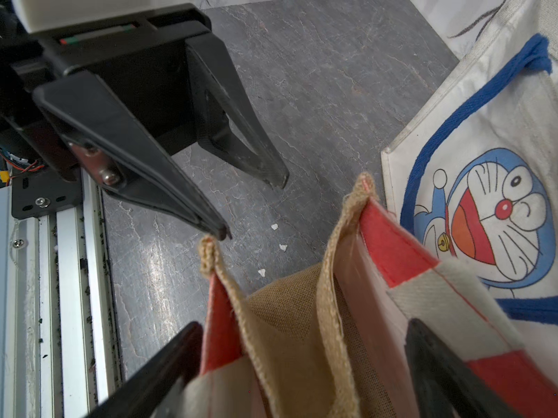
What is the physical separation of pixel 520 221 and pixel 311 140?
0.288 m

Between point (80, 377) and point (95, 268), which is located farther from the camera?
point (95, 268)

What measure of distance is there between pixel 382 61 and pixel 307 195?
0.343 m

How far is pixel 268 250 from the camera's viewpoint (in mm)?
326

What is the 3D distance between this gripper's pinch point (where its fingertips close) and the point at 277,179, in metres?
0.076

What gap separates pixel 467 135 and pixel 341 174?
7.04 inches

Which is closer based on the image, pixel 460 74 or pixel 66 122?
pixel 66 122

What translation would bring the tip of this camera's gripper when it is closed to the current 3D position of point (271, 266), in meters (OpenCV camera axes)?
(-0.017, 0.023, 0.223)

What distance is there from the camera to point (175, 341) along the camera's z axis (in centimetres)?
8.8

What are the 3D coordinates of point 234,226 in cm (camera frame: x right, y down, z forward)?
(-6.0, 2.3, 33.7)

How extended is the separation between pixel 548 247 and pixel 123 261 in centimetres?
41.7

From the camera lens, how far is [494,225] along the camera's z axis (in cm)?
18.3

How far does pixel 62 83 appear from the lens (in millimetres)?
96

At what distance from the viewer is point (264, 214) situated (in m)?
0.345

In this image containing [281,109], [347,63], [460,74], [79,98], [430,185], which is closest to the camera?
[79,98]

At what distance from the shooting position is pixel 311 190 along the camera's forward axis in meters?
0.360

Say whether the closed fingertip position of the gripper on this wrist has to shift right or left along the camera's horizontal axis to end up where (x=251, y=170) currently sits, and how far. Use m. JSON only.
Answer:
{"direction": "left", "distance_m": 0.026}

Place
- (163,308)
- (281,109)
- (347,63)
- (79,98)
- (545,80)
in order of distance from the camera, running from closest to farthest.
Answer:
(79,98) → (545,80) → (163,308) → (281,109) → (347,63)

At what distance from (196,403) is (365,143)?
0.403 meters

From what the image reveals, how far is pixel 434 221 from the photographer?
0.259 metres

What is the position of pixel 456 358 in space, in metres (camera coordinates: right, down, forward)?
(0.055, 0.043, 0.069)

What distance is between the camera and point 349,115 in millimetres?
416

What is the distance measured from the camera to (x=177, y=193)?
10.3 cm

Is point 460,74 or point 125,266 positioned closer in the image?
point 460,74

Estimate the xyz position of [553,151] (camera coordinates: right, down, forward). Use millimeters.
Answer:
(170, -33, 130)

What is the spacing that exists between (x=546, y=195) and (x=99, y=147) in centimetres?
25.5

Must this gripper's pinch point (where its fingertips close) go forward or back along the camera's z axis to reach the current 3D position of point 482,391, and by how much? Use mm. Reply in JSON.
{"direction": "back", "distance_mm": 38}
